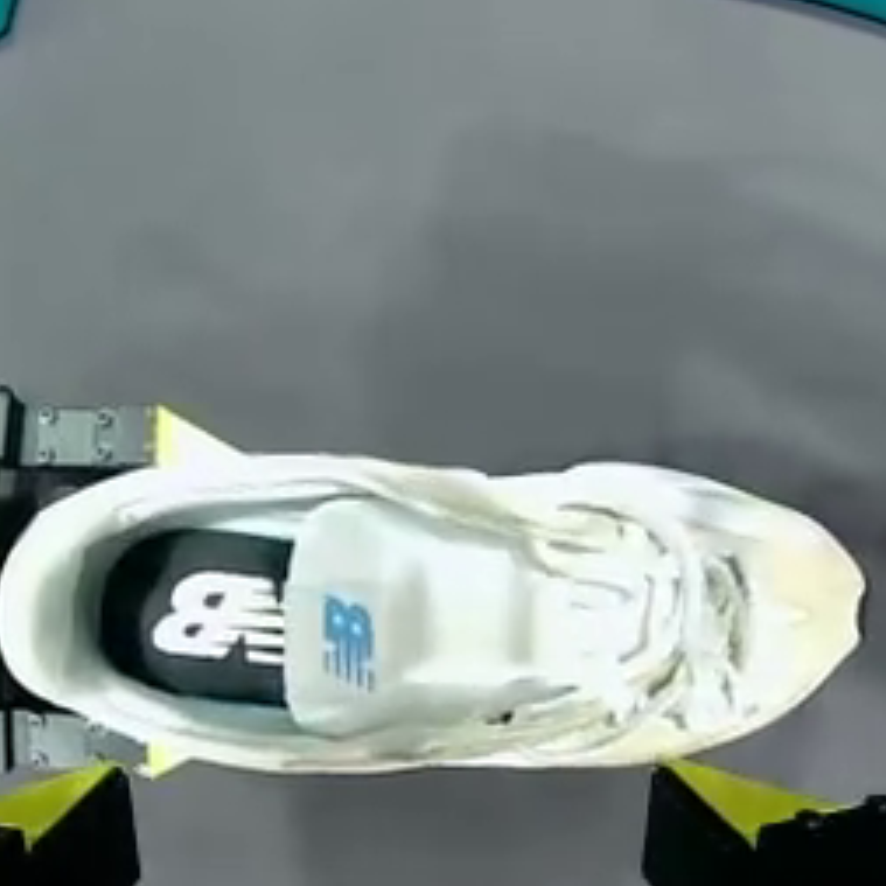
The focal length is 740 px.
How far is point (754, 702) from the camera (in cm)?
21.3
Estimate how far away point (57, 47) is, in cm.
28.5
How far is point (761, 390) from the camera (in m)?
0.286
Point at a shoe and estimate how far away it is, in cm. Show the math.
Position in the image: (446, 621)
Edge pixels: (421, 768), (434, 471)
Size in the image = sqrt((434 - 421)^2 + (768 - 471)^2) = 297 px
True size: about 8.1 cm
Distance from the camera = focal length * true size / size in the image = 740 * 8.1 / 297 = 20.2 cm
